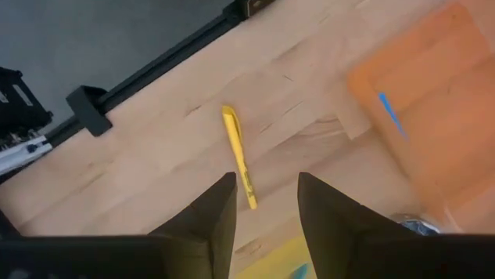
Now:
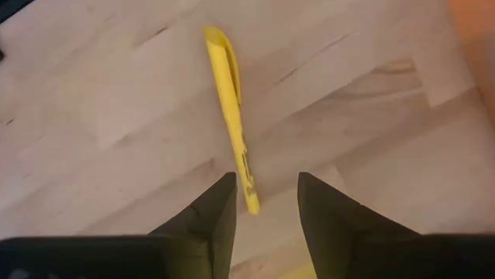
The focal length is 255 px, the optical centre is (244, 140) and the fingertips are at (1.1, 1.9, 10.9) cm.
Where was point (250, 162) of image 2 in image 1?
[249, 177]
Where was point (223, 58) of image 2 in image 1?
[231, 120]
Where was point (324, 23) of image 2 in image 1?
[285, 98]
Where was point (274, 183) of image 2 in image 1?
[265, 189]
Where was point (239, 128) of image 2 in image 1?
[242, 157]
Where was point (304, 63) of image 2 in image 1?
[276, 119]
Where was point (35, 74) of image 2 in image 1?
[128, 135]
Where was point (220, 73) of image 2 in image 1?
[230, 127]
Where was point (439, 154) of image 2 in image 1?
[360, 166]
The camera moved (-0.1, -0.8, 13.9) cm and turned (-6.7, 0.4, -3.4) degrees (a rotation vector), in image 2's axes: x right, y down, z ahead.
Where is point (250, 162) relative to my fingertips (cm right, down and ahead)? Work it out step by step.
Match in image 1: (249, 177)
Lens distortion: small
Corrected for the turn = (249, 177) rotated by (6.7, -0.4, 3.4) degrees = (246, 147)
Shift in y = 147 - 162 = -15 px
Pixels from centre = 147 - 140 = 7 px
Depth = (focal length * move down - pixels from centre * move ahead) / shift = (255 * (-0.8) - 7 * 13.9) / (-15) = (-204 - 97.3) / (-15) = -301.3 / (-15) = 20.1 cm
Right of the camera = (x - centre x) * depth / focal length = (250 - 244) * 20.1 / 255 = 0.5 cm
Down from the camera = (y - centre y) * depth / focal length = (162 - 140) * 20.1 / 255 = 1.7 cm
Offset = (right, down, depth) - fingertips = (0.5, 1.7, 20.1) - (1.1, 1.9, 10.9) = (-0.6, -0.2, 9.2) cm
Between the fingers? no
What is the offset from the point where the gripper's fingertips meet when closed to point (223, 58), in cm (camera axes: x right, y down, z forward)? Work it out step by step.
Match in image 1: (231, 120)
Lens distortion: small
Corrected for the turn = (231, 120) rotated by (6.7, -0.4, 3.4) degrees = (231, 89)
Shift in y = 89 - 58 = 31 px
Pixels from centre = 89 - 140 = -51 px
Depth = (focal length * move down - pixels from centre * move ahead) / shift = (255 * (-0.8) - (-51) * 13.9) / 31 = (-204 - (-708.9)) / 31 = 504.9 / 31 = 16.3 cm
Right of the camera = (x - centre x) * depth / focal length = (223 - 244) * 16.3 / 255 = -1.3 cm
Down from the camera = (y - centre y) * depth / focal length = (58 - 140) * 16.3 / 255 = -5.2 cm
Offset = (right, down, depth) - fingertips = (-1.3, -5.2, 16.3) - (1.1, 1.9, 10.9) = (-2.4, -7.1, 5.4) cm
Between the fingers? no
